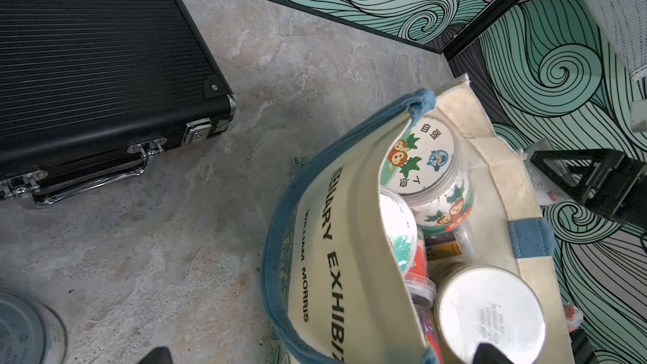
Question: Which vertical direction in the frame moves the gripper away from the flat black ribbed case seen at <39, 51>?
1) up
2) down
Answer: 2

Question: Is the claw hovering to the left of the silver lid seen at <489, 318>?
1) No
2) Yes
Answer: 2

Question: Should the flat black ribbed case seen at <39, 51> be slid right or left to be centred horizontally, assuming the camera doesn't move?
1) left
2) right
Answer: 2

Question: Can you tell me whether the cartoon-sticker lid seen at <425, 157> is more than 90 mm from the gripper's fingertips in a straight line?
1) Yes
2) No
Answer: 1

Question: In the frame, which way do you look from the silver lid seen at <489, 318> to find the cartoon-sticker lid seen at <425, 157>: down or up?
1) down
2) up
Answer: 2

